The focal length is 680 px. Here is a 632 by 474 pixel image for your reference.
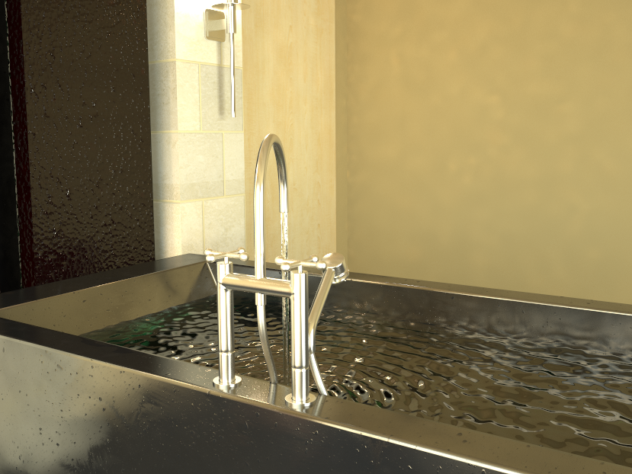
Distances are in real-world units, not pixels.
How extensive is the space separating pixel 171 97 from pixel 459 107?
2.14 meters

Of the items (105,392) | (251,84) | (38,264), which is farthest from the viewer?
(251,84)

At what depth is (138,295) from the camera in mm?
2190

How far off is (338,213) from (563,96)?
5.46 feet

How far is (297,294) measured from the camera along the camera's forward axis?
3.72 ft

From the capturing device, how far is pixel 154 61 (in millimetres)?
2949

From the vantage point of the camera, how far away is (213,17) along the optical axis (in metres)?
3.04

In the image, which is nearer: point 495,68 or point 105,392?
point 105,392

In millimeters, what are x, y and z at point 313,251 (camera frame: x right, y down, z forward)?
(-16, 94, 4546)

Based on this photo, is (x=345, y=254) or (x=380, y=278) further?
(x=345, y=254)

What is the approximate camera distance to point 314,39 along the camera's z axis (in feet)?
14.3

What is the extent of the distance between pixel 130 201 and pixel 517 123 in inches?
99.5

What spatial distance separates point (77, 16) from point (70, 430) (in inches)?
64.0

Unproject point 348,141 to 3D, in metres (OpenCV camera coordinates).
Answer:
(0.23, -0.69, 4.84)

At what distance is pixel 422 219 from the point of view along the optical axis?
4.61m

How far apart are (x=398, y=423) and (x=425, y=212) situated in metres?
3.59

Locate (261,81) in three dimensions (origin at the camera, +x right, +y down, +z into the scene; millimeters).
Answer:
(-318, -911, 3930)

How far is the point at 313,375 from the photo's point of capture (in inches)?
47.2

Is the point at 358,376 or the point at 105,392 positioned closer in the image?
the point at 105,392

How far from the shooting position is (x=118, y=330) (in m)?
2.02

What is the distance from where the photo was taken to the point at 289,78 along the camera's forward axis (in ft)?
13.7

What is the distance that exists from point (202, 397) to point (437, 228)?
11.5 feet

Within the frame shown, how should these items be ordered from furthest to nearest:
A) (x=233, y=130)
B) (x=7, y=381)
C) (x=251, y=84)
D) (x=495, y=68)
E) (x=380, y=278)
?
1. (x=495, y=68)
2. (x=251, y=84)
3. (x=233, y=130)
4. (x=380, y=278)
5. (x=7, y=381)
